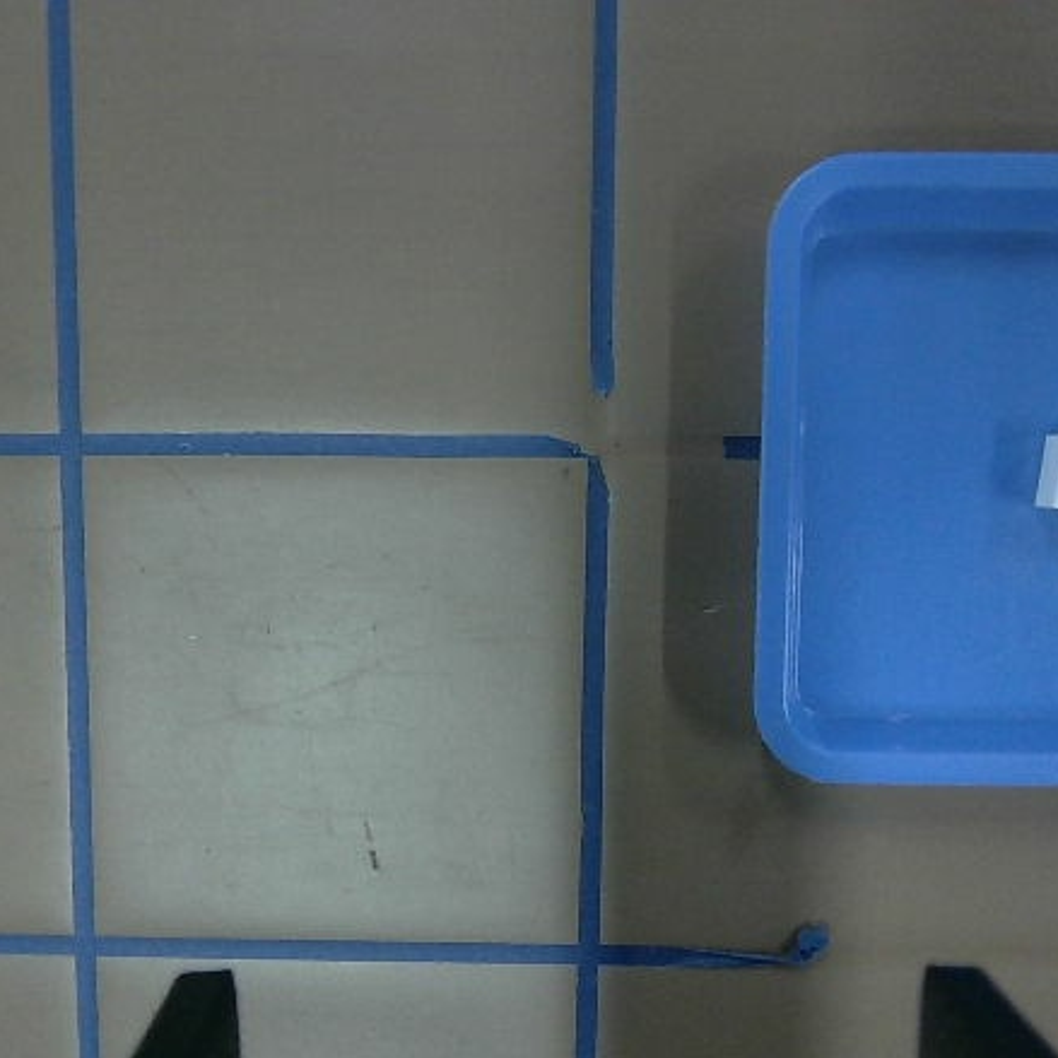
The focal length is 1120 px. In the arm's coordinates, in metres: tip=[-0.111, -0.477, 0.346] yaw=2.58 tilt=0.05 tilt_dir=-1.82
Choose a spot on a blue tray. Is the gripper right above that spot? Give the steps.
Blue tray: pixel (977, 304)
Spot straight below the gripper: (543, 654)
Gap right in the image ≈ 0.193 m
Gap up in the image ≈ 0.153 m
Image right, in the arm's axes = (cos(yaw), sin(yaw)) = (cos(2.58), sin(2.58)) = (-0.846, 0.533)
Image up, in the arm's axes = (-sin(yaw), cos(yaw)) = (-0.533, -0.846)
Move = gap right × image right + gap up × image up = 0.193 × (-0.846, 0.533) + 0.153 × (-0.533, -0.846) = (-0.245, -0.027) m
Target = tip + move = (-0.111, -0.477) + (-0.245, -0.027) = (-0.356, -0.504) m
Length of the move = √((-0.245)² + (-0.027)²) = 0.246 m
Lined up (within 0.02 m)? 0.246 ≥ 0.02, so no
